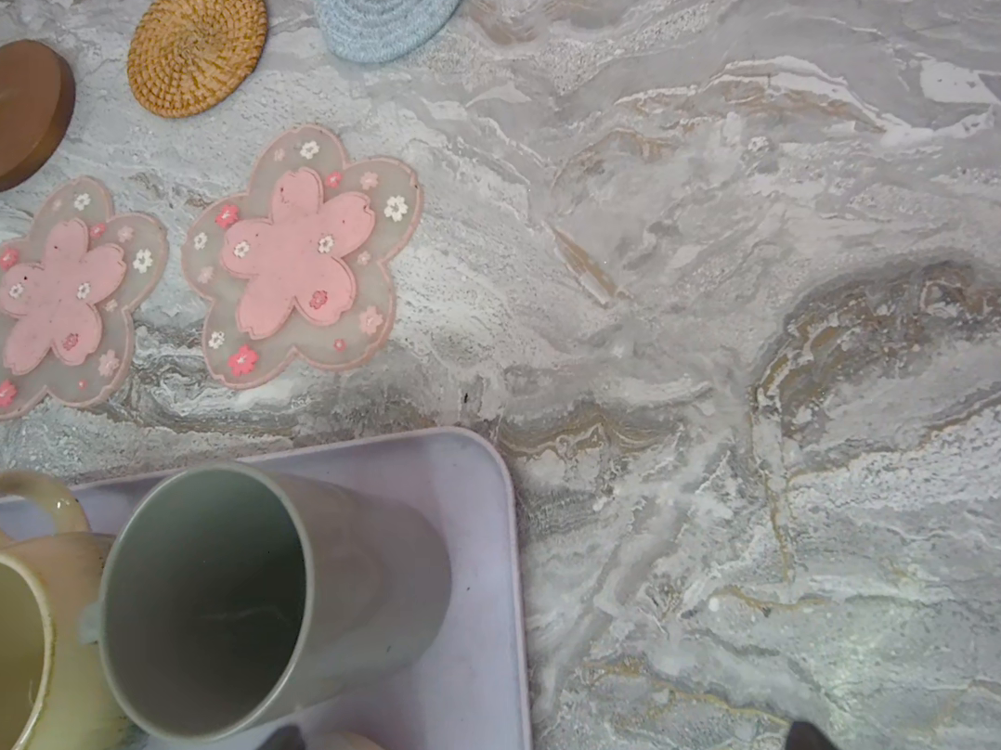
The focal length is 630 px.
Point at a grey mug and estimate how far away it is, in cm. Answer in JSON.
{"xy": [377, 573], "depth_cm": 22.6}
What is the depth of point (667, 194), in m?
0.317
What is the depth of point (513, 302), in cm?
32.4
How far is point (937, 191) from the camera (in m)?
0.285
